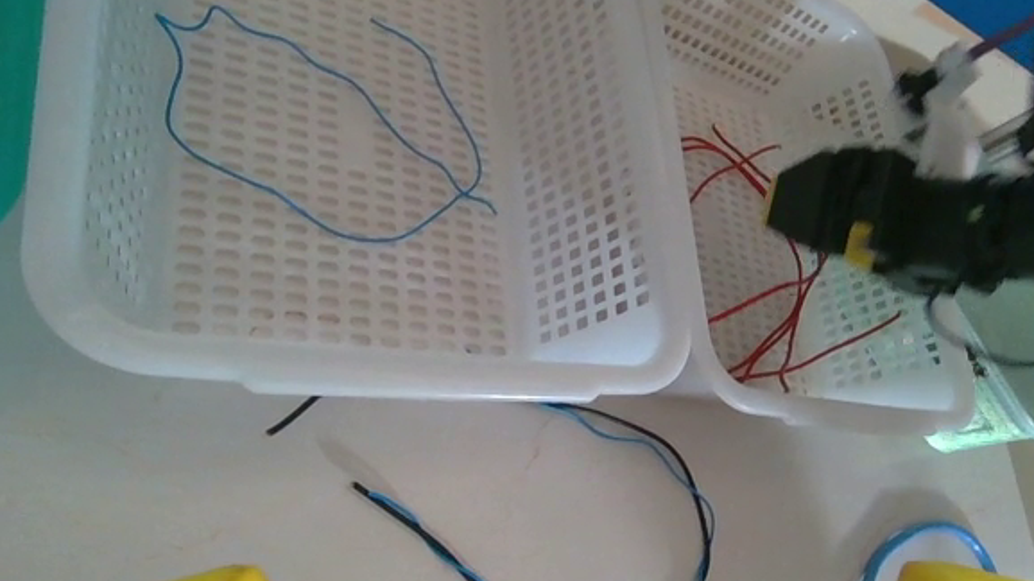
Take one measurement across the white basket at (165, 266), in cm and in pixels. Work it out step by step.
Actual span ≈ 26.9 cm
Edge pixels: (33, 154), (660, 154)
Span in the image = 660 - 33 = 627 px
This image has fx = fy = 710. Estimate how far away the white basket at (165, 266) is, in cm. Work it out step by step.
Depth = focal length × actual span / span in the image = 710 × 26.9 / 627 = 30.5 cm
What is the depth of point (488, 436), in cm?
38.6
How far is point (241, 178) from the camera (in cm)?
33.3
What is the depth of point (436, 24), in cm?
45.1
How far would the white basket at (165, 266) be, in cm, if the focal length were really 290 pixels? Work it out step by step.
Depth = focal length × actual span / span in the image = 290 × 26.9 / 627 = 12.4 cm
